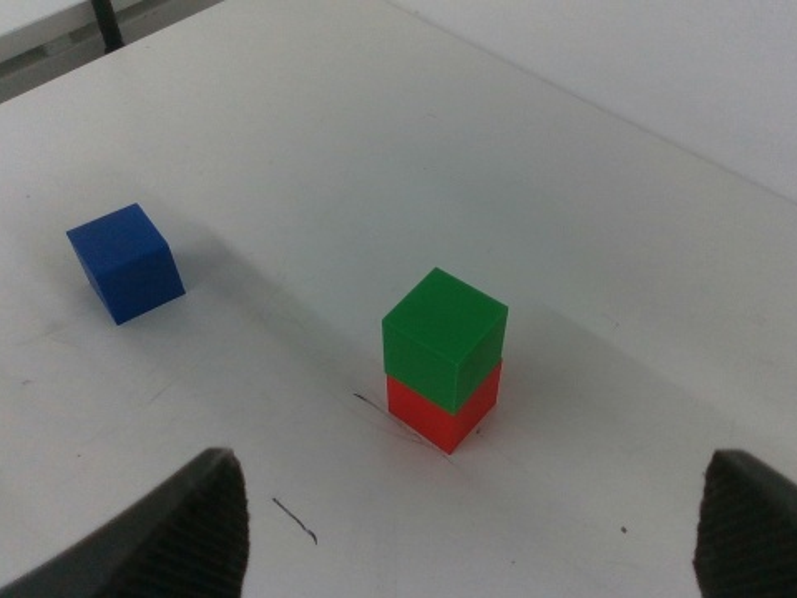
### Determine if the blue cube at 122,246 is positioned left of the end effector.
yes

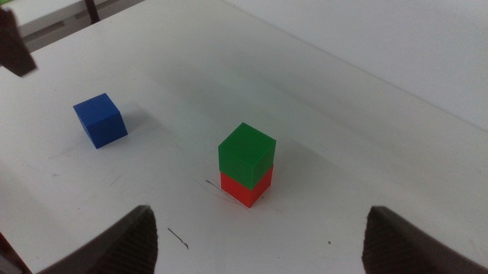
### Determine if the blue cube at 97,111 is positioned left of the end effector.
yes

